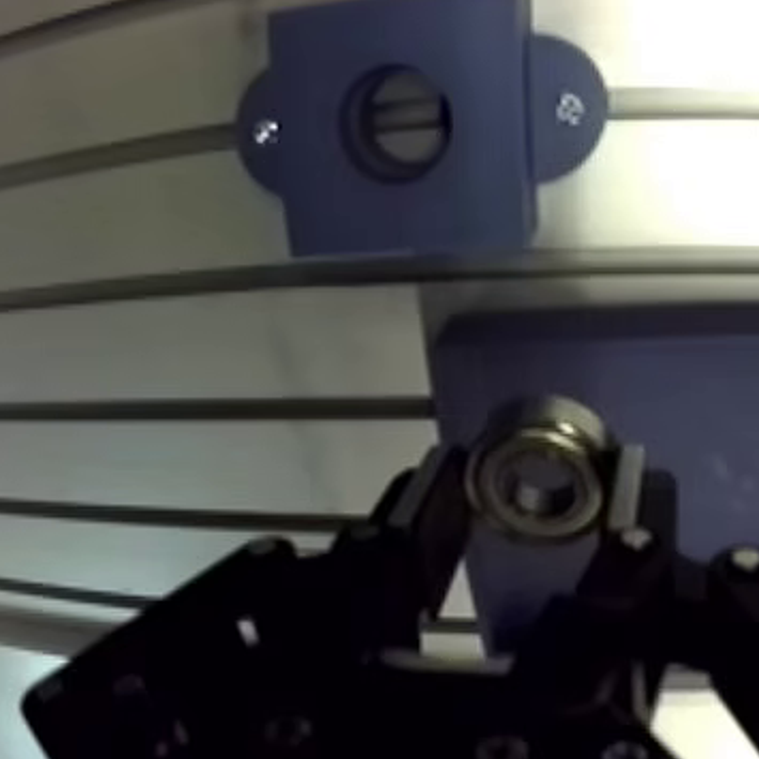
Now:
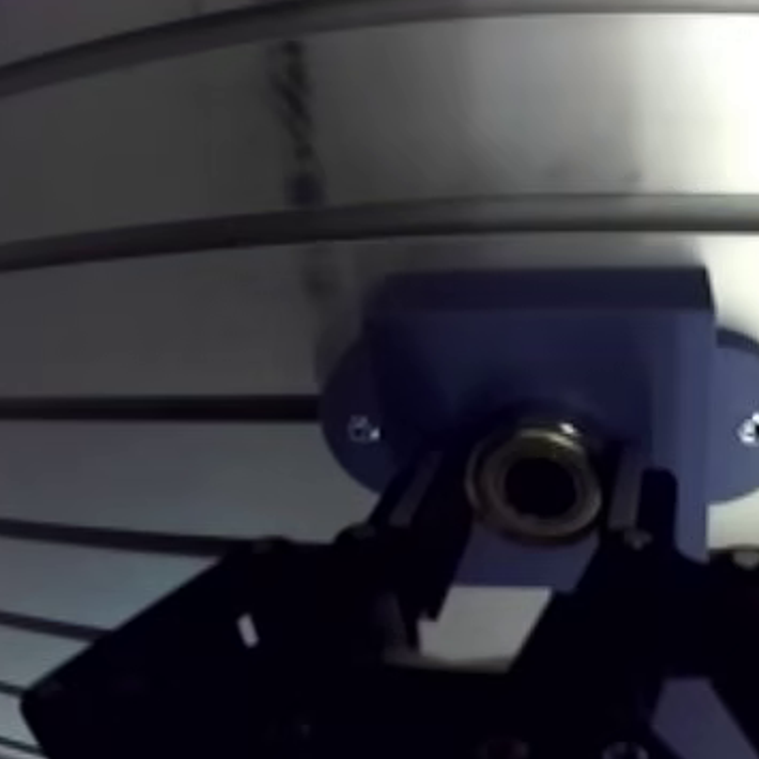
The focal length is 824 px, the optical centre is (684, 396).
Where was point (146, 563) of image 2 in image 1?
[90, 316]
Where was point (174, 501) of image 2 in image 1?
[120, 243]
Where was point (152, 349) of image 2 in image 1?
[121, 101]
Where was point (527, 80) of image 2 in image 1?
out of view
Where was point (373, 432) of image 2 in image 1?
[278, 138]
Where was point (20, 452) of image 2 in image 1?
[1, 220]
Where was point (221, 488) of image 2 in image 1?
[159, 223]
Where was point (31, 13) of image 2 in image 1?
out of view
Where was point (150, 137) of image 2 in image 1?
out of view
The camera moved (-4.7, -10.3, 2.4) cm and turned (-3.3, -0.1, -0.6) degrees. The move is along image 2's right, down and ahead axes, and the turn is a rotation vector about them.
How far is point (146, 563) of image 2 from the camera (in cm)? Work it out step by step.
Same point in image 1: (90, 316)
Lens distortion: too large to triangulate
Depth by eye ≈ 22.6 cm
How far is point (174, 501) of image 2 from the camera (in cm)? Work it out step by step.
Same point in image 1: (120, 243)
Lens distortion: too large to triangulate
Depth by eye ≈ 21.4 cm
